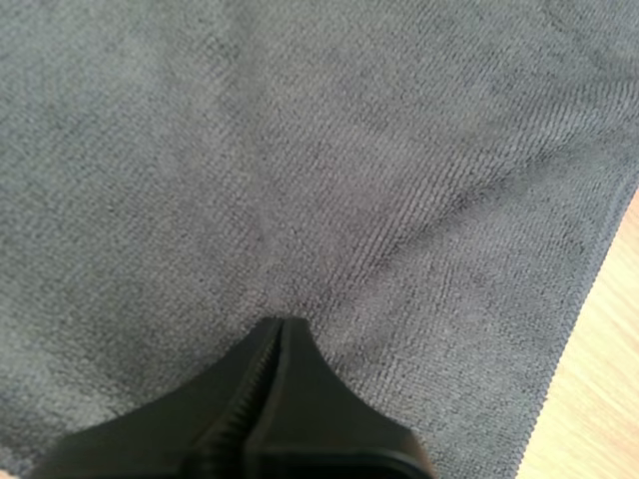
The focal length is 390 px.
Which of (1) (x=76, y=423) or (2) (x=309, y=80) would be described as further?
(2) (x=309, y=80)

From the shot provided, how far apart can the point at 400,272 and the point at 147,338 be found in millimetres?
84

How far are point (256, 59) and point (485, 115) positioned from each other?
0.090 meters

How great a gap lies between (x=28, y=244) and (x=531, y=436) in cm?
18.2

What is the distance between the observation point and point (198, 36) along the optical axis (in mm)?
119

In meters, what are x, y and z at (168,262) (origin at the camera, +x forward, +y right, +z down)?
(0.116, -0.047, 0.008)

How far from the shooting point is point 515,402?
0.143 metres

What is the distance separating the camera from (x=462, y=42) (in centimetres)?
15.0

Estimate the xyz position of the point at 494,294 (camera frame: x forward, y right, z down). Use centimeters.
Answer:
(14.5, 6.3, 2.2)

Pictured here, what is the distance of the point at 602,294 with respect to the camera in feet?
0.540

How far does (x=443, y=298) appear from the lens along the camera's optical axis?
0.139 m

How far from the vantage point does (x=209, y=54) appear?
0.396 ft

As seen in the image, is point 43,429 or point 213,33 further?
point 213,33

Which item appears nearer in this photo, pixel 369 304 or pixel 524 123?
pixel 369 304

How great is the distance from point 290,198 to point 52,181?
0.223 ft

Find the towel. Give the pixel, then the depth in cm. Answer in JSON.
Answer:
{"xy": [349, 150], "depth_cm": 13.5}

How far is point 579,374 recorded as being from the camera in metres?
0.158

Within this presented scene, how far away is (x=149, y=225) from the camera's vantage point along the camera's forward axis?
4.54 inches
